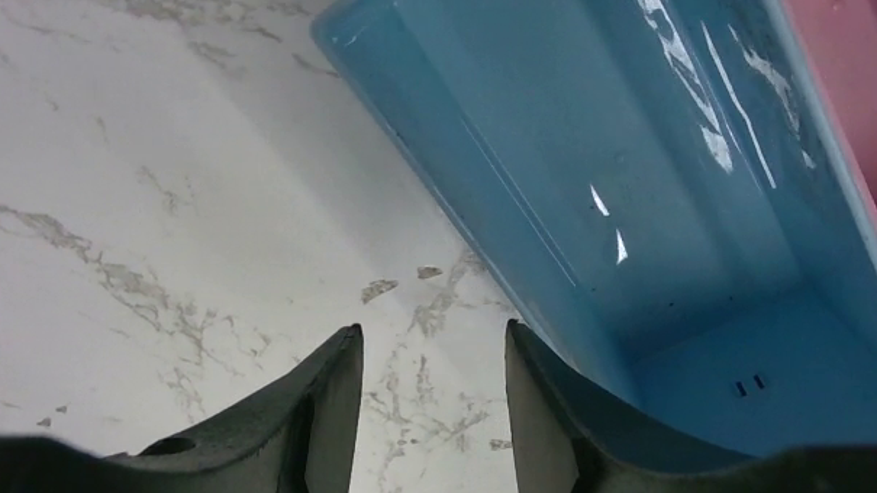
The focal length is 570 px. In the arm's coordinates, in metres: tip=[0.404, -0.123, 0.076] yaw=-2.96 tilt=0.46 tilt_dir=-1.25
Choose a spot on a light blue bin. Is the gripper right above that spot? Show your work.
Light blue bin: pixel (590, 81)
Going straight down, the gripper lands at: (446, 245)
Error right in the image: about 0.045 m
Error up in the image: about 0.058 m
Image right, in the arm's axes = (cos(yaw), sin(yaw)) = (cos(-2.96), sin(-2.96)) = (-0.984, -0.181)
Image up, in the arm's axes = (-sin(yaw), cos(yaw)) = (0.181, -0.984)
Move = error right * image right + error up * image up = 0.045 * (-0.984, -0.181) + 0.058 * (0.181, -0.984) = (-0.034, -0.065) m
Target = tip + move = (0.404, -0.123) + (-0.034, -0.065) = (0.370, -0.188) m
Length of the move = sqrt((-0.034)^2 + (-0.065)^2) = 0.073 m
Lined up (within 0.02 m)? 0.073 >= 0.02, so no
